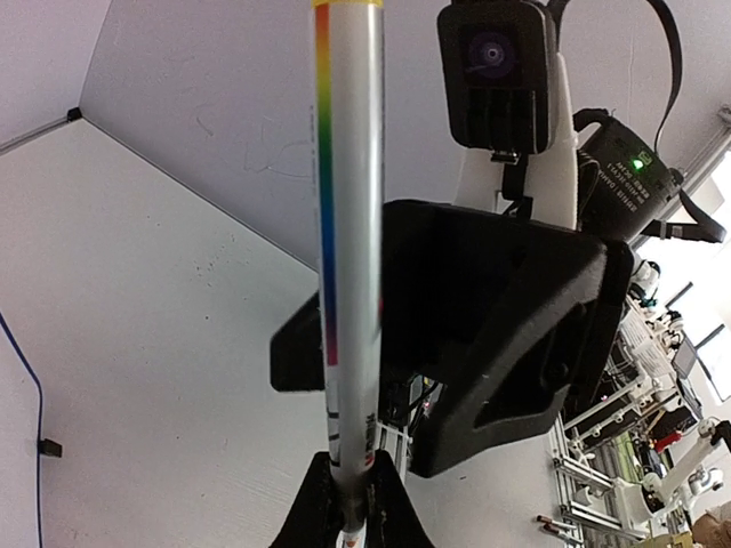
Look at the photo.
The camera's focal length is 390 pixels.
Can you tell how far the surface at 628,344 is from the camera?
139.6 centimetres.
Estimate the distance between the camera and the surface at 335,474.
7.1 centimetres.
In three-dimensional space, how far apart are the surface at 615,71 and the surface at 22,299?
89.3 centimetres.
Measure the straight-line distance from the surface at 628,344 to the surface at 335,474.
181.4 centimetres.
